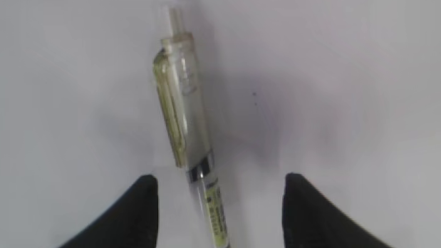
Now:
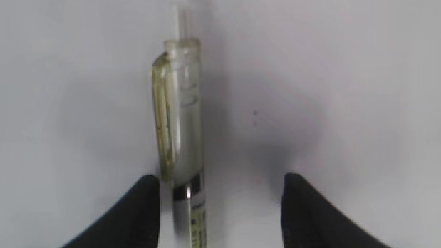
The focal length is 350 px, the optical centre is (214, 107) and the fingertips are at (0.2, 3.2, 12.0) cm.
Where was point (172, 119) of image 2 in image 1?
[177, 110]
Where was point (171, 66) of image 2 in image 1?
[169, 60]
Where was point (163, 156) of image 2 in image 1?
[174, 144]
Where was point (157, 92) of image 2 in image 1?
[161, 88]
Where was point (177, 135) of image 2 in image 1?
[183, 123]
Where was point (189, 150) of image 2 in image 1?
[195, 136]
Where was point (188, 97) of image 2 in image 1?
[188, 87]
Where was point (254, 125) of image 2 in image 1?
[255, 105]
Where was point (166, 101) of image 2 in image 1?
[170, 94]
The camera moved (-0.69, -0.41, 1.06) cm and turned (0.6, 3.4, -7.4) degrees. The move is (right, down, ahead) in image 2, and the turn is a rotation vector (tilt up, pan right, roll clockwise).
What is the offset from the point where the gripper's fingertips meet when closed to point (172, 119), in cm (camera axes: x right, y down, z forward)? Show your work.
Same point in image 1: (177, 110)
Lens distortion: small
Without the rotation = (177, 110) rotated by (-0.6, -3.4, 7.4) degrees = (156, 108)
Shift in x = 156 − 172 = -16 px
Pixels from centre = 156 − 214 = -58 px
Depth = (focal length × move right − pixels from centre × move ahead) ÷ shift = (350 × (-0.69) − (-58) × 1.06) ÷ (-16) = (-241.5 − (-61.48)) ÷ (-16) = -180.02 ÷ (-16) = 11.3 cm
Right of the camera = (x − centre x) × depth ÷ focal length = (172 − 214) × 11.3 ÷ 350 = -1.4 cm
Down from the camera = (y − centre y) × depth ÷ focal length = (119 − 107) × 11.3 ÷ 350 = 0.4 cm
From the fingertips = (right, down, depth) − fingertips = (-1.4, 0.4, 11.3) − (0.2, 3.2, 12.0) = (-1.6, -2.8, -0.7) cm
Between the fingers? no
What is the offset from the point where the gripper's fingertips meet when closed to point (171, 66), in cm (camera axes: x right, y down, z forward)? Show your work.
Same point in image 1: (169, 60)
Lens distortion: small
Without the rotation = (169, 60) rotated by (-0.6, -3.4, 7.4) degrees = (154, 57)
Shift in x = 154 − 171 = -17 px
Pixels from centre = 154 − 214 = -60 px
Depth = (focal length × move right − pixels from centre × move ahead) ÷ shift = (350 × (-0.69) − (-60) × 1.06) ÷ (-17) = (-241.5 − (-63.6)) ÷ (-17) = -177.9 ÷ (-17) = 10.5 cm
Right of the camera = (x − centre x) × depth ÷ focal length = (171 − 214) × 10.5 ÷ 350 = -1.3 cm
Down from the camera = (y − centre y) × depth ÷ focal length = (66 − 107) × 10.5 ÷ 350 = -1.2 cm
From the fingertips = (right, down, depth) − fingertips = (-1.3, -1.2, 10.5) − (0.2, 3.2, 12.0) = (-1.5, -4.4, -1.5) cm
Between the fingers? no
